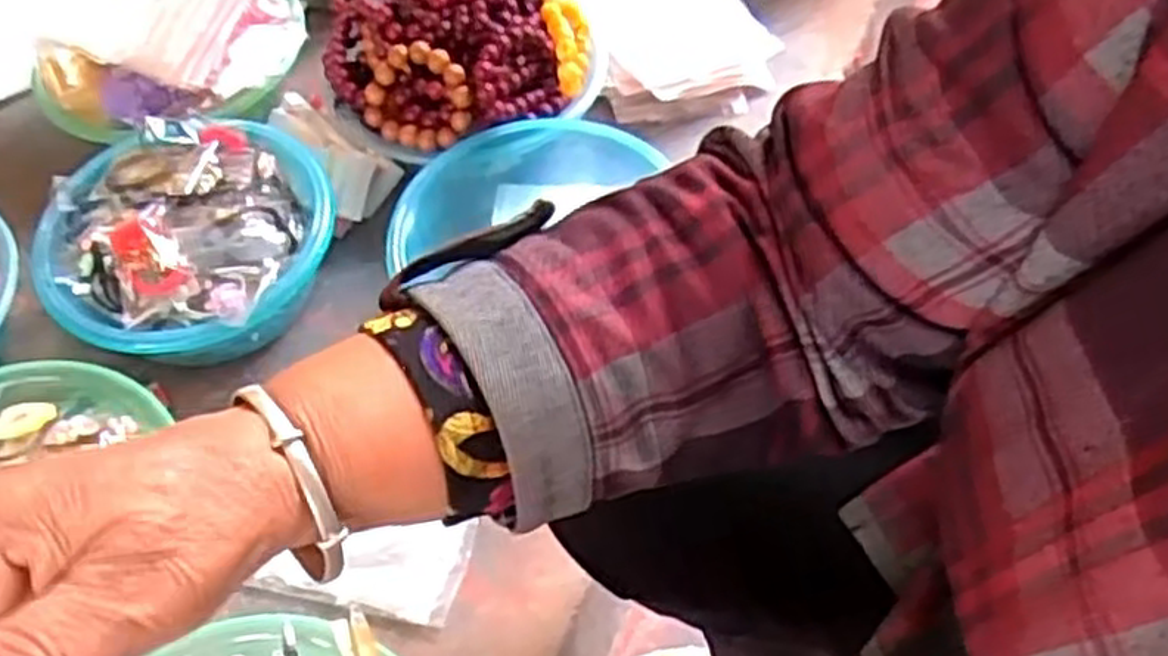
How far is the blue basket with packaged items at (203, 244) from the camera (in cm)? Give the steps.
Edges: (32, 242), (334, 242)
Physical span ≈ 23.2 cm
Span in the image = 334 - 32 = 302 px
Focal length ≈ 990 px
Distance = focal length * physical span / span in the image = 990 * 23.2 / 302 = 76.1 cm
